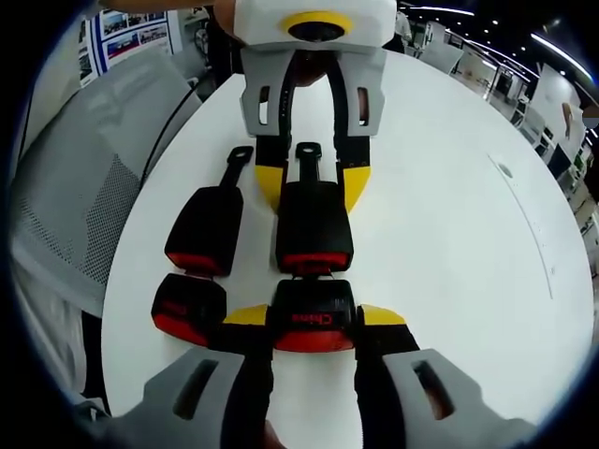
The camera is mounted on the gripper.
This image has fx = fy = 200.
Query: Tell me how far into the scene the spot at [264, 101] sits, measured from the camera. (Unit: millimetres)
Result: About 112 millimetres.
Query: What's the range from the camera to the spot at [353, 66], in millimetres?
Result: About 94 millimetres.
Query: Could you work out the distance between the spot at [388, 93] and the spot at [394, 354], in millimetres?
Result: About 423 millimetres.
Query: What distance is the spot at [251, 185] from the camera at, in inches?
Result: About 7.5 inches.
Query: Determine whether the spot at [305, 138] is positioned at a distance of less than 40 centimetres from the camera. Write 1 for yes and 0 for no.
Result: 1
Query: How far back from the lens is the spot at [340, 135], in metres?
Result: About 0.130 metres.
